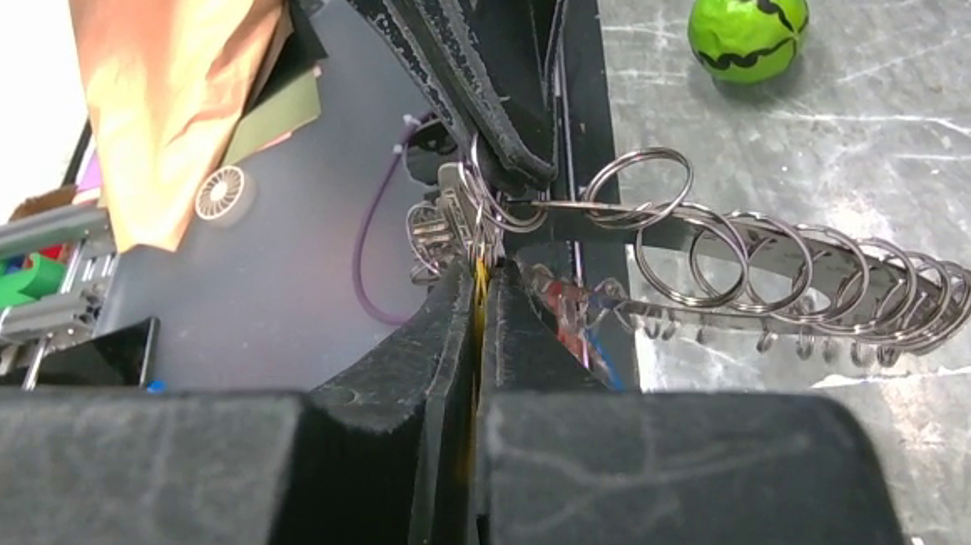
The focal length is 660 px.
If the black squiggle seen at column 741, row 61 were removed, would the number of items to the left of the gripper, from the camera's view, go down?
No.

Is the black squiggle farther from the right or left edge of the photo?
Left.

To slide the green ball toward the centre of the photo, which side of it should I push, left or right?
Right.

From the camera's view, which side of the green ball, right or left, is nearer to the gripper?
Left.

